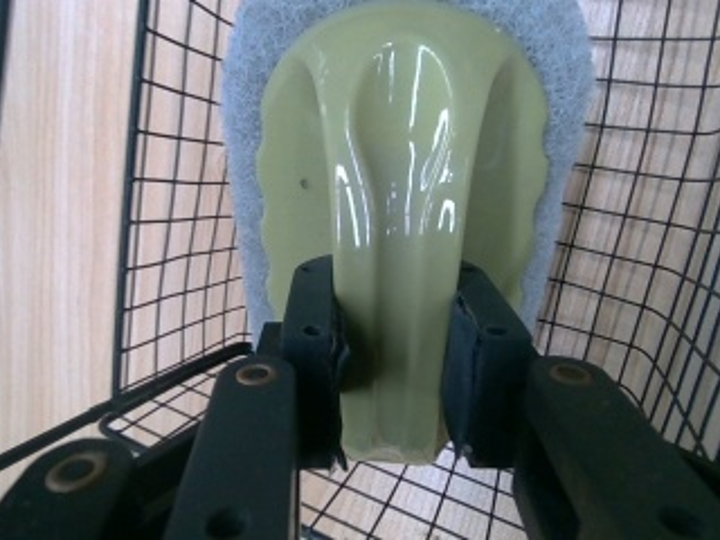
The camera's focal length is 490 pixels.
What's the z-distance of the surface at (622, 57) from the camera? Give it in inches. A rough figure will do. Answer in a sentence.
The surface at (622, 57) sits 6 inches from the camera.

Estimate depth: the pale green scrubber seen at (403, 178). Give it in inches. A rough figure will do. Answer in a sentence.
The pale green scrubber seen at (403, 178) is at a depth of 3 inches.

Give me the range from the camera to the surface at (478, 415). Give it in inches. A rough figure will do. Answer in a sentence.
Measured from the camera, the surface at (478, 415) is 3 inches away.

